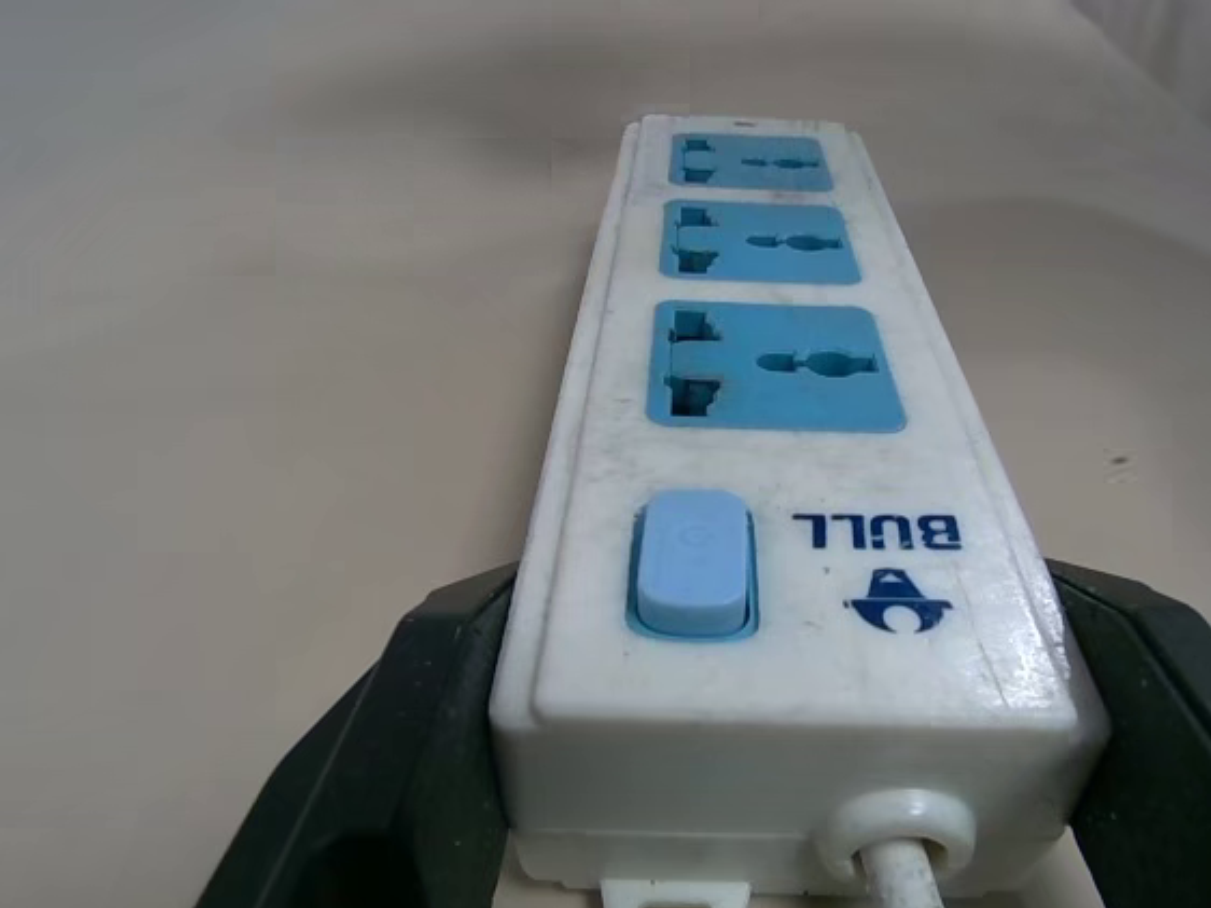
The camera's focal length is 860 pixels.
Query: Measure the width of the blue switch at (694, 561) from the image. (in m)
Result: 0.012 meters
